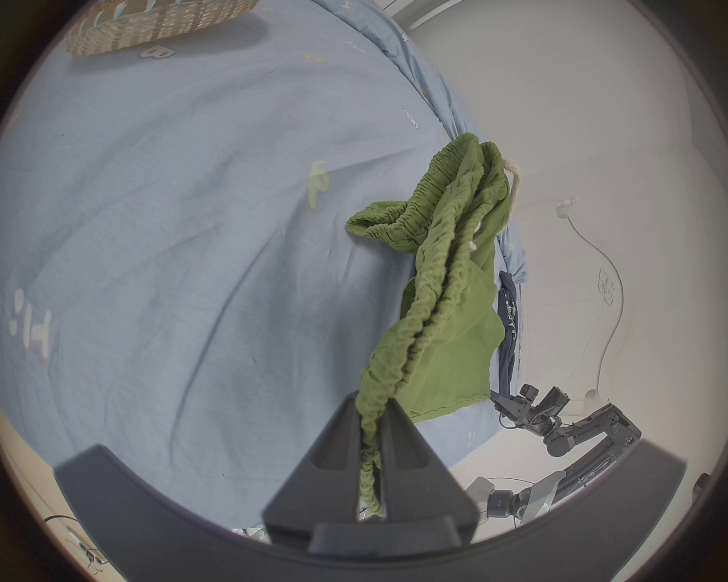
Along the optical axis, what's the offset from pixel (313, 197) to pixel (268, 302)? -1.2 in
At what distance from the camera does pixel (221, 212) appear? 4.1 in
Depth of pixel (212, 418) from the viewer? 3.4 in
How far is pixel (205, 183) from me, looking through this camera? 3.8 in
